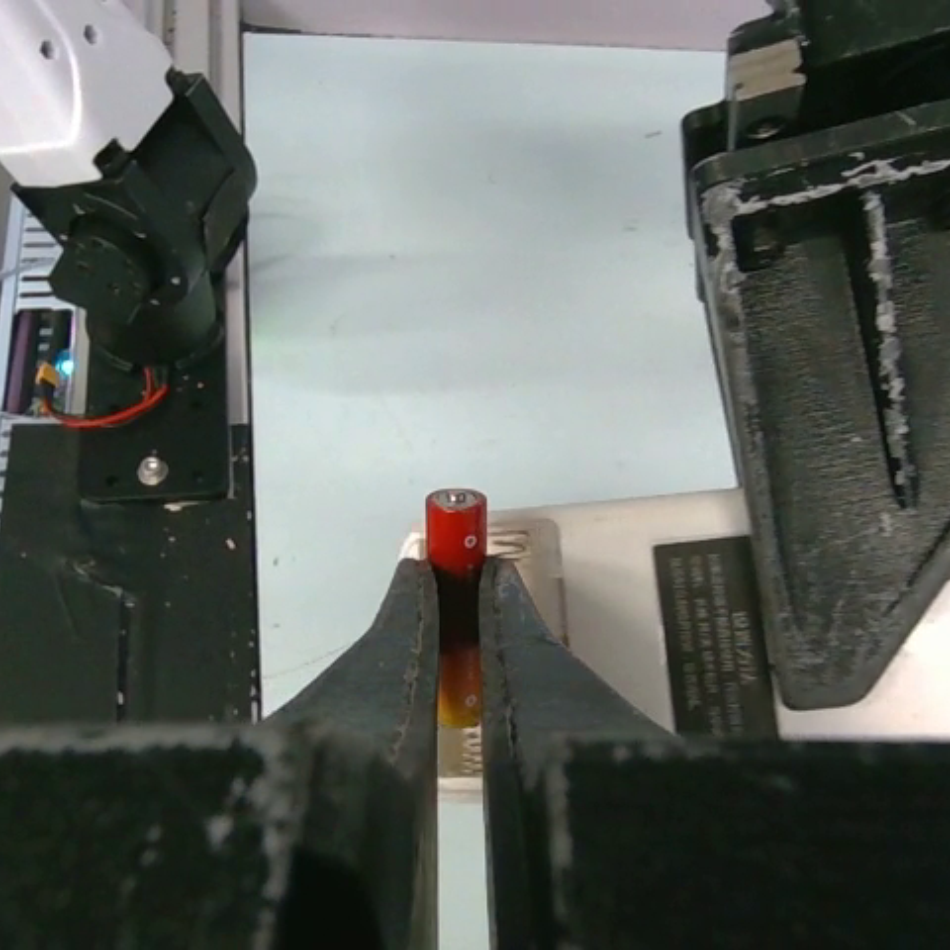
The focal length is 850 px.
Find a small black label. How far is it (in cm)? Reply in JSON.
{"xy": [707, 569], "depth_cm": 14.5}
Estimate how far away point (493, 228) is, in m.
0.532
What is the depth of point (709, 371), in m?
0.505
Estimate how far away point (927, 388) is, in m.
0.130
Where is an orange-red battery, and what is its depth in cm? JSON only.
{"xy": [456, 505], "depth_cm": 13.6}
